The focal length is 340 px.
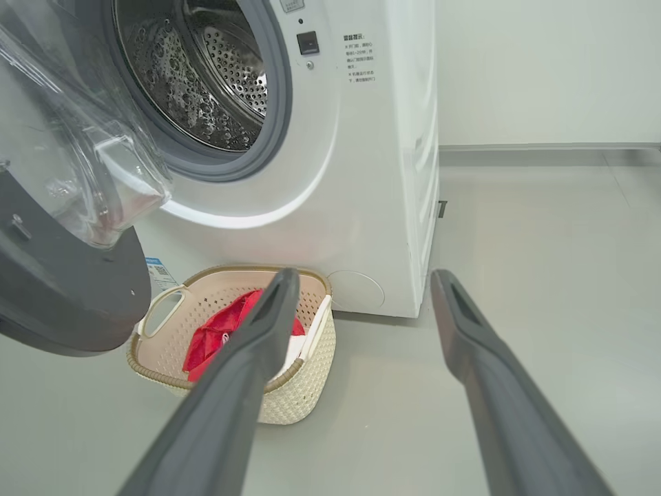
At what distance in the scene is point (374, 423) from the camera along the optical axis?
1.592ft

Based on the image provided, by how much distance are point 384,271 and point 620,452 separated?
1.285 ft

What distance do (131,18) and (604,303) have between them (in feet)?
2.864

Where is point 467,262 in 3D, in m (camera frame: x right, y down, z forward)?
(0.296, 0.032, 0.726)

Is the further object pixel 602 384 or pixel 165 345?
pixel 165 345

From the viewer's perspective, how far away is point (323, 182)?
0.471 m

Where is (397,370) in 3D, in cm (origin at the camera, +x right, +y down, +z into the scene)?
(11.0, 20.5, 54.8)

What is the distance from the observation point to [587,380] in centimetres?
45.9

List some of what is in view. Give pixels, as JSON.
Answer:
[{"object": "drum", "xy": [200, 76]}]

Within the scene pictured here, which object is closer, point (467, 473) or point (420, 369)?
point (467, 473)

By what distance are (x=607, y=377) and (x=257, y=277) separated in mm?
575

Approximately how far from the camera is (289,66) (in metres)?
0.414

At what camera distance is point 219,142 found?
1.887 feet

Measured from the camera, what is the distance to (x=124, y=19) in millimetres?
503

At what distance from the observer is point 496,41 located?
822mm

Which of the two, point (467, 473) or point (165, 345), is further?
point (165, 345)

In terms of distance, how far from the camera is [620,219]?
72.3 cm

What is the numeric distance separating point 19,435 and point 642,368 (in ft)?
3.428
